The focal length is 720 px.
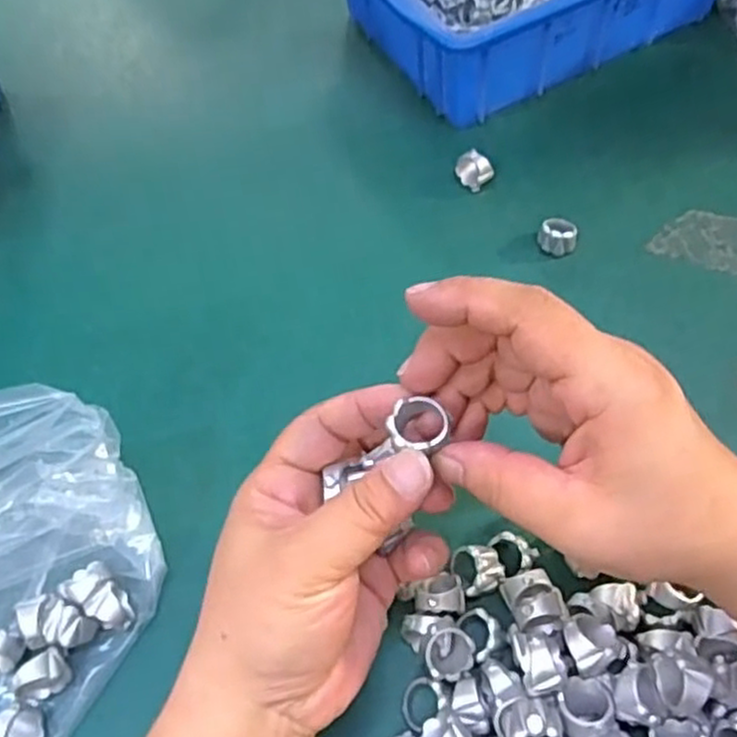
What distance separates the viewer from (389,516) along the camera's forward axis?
9.34 inches

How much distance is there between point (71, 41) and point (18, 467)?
1.304 ft

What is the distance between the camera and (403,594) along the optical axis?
0.313 meters

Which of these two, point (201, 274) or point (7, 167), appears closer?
point (201, 274)

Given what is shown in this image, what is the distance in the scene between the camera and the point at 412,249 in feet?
1.407

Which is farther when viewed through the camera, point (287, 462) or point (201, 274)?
point (201, 274)

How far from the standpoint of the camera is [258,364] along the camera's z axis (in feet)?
1.306

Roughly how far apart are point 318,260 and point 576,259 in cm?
15.2

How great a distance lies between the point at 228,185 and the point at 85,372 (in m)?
0.149

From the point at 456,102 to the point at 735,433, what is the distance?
0.858 feet

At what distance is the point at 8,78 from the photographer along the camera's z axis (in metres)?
0.541

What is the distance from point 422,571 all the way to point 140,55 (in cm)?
46.3

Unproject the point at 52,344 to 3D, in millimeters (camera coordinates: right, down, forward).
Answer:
(-177, -14, 415)

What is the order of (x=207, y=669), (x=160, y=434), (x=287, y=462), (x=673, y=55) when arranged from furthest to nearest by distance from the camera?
(x=673, y=55) → (x=160, y=434) → (x=287, y=462) → (x=207, y=669)

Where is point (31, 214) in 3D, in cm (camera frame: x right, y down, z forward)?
(-21.5, -9.9, 47.6)

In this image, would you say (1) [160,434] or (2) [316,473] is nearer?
(2) [316,473]

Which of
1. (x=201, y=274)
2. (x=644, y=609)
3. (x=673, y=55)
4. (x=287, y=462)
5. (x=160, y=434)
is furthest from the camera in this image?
(x=673, y=55)

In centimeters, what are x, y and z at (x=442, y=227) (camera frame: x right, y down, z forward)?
(4.5, -8.5, 43.3)

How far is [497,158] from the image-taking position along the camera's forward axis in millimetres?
451

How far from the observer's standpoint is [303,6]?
0.546 m

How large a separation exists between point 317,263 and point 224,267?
0.056m

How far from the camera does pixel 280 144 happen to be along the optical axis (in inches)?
18.93

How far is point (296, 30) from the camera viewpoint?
53.5cm
